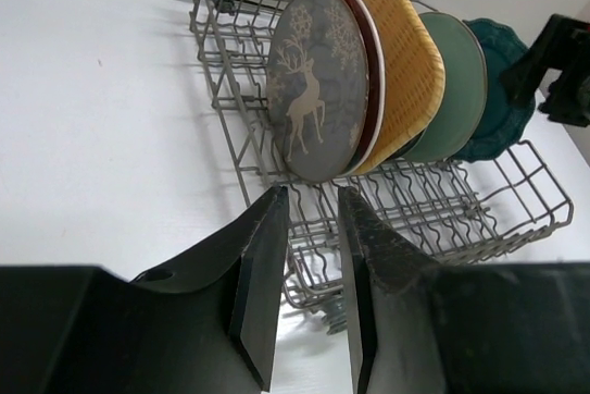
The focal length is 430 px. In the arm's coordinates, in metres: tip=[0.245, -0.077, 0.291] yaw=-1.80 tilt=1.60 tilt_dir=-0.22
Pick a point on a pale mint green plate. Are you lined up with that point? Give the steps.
Pale mint green plate: at (451, 128)
Going straight down, the gripper lands at: (187, 374)
Gap right in the image ≈ 0.240 m
Gap up in the image ≈ 0.264 m
Image right, in the arm's axes = (cos(yaw), sin(yaw)) = (cos(-1.80), sin(-1.80)) = (-0.227, -0.974)
Image up, in the arm's axes = (-sin(yaw), cos(yaw)) = (0.974, -0.227)
Move = gap right × image right + gap up × image up = 0.240 × (-0.227, -0.974) + 0.264 × (0.974, -0.227) = (0.203, -0.294) m
Goal = tip + move = (0.245, -0.077) + (0.203, -0.294) = (0.448, -0.371) m
Length of the move = √(0.203² + (-0.294)²) = 0.357 m
Lined up (within 0.02 m)? 0.357 ≥ 0.02, so no
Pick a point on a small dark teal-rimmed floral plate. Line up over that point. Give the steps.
Small dark teal-rimmed floral plate: at (500, 130)
Going straight down, the gripper lands at: (187, 374)
Gap right in the image ≈ 0.295 m
Gap up in the image ≈ 0.263 m
Image right, in the arm's axes = (cos(yaw), sin(yaw)) = (cos(-1.80), sin(-1.80)) = (-0.227, -0.974)
Image up, in the arm's axes = (-sin(yaw), cos(yaw)) = (0.974, -0.227)
Move = gap right × image right + gap up × image up = 0.295 × (-0.227, -0.974) + 0.263 × (0.974, -0.227) = (0.189, -0.347) m
Goal = tip + move = (0.245, -0.077) + (0.189, -0.347) = (0.434, -0.424) m
Length of the move = √(0.189² + (-0.347)²) = 0.395 m
Lined up before the move (within 0.02 m)? 0.395 ≥ 0.02, so no
